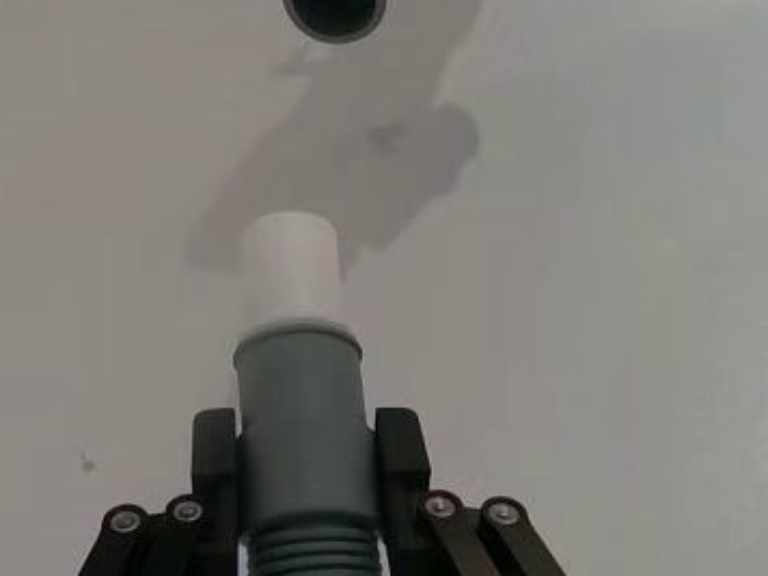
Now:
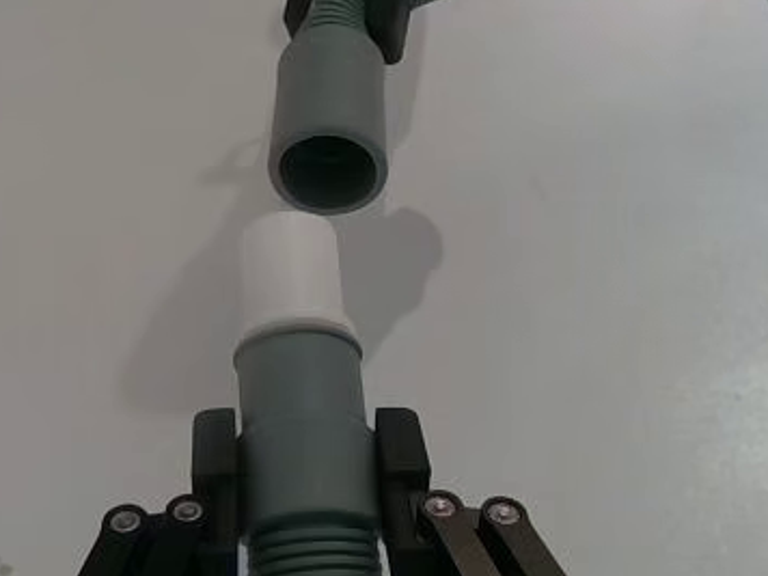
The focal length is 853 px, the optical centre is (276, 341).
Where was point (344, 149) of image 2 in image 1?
moved
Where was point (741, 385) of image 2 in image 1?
out of view
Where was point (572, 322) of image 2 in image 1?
[641, 270]
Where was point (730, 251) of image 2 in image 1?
out of view
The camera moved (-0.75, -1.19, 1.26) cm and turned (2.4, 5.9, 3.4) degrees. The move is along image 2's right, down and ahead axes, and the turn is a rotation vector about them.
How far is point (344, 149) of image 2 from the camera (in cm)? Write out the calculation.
In image 1: it moved, so can't triangulate
Depth ≈ 20.3 cm
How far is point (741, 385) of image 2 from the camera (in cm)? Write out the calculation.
In image 1: out of view, so can't triangulate
Depth ≈ 25.9 cm
